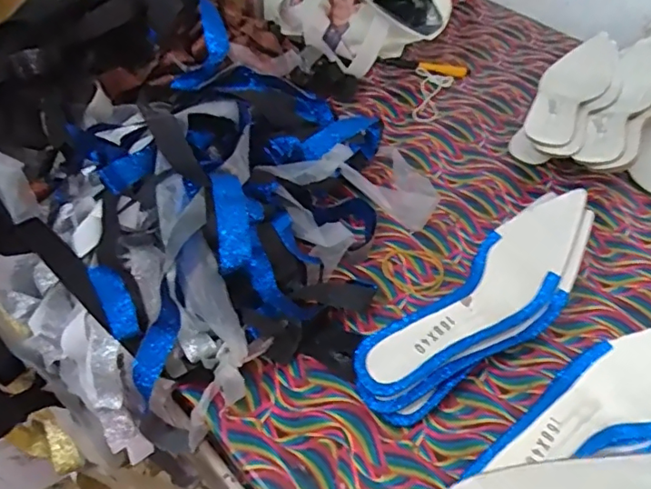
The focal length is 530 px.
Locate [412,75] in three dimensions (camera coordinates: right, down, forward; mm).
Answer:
(129, -249, 782)

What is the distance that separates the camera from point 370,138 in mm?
618

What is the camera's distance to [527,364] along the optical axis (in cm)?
46.5

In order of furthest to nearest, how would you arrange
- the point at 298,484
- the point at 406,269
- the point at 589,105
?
the point at 589,105 → the point at 406,269 → the point at 298,484

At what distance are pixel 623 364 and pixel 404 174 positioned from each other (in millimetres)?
312

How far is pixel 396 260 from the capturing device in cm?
54.7

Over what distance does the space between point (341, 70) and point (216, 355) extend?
45.2cm

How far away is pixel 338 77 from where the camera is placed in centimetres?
72.6

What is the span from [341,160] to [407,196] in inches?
3.18

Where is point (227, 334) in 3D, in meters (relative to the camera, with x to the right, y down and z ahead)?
(-0.080, 0.074, 0.449)

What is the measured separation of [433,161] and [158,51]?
0.336 m

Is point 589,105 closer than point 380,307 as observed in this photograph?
No

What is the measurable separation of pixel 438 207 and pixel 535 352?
19.1cm

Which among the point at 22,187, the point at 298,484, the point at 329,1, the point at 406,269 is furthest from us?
the point at 329,1

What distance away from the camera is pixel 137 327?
1.515 ft

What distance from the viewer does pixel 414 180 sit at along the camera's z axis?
0.616 metres

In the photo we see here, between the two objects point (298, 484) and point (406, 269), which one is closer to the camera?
point (298, 484)

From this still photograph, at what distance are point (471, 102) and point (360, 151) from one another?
21.2 centimetres

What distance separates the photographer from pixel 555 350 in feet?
1.554

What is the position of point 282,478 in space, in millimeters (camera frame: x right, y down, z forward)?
(-33, 183, 423)

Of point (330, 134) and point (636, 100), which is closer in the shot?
point (330, 134)

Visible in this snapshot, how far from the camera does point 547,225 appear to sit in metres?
0.477

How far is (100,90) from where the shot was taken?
0.534 m
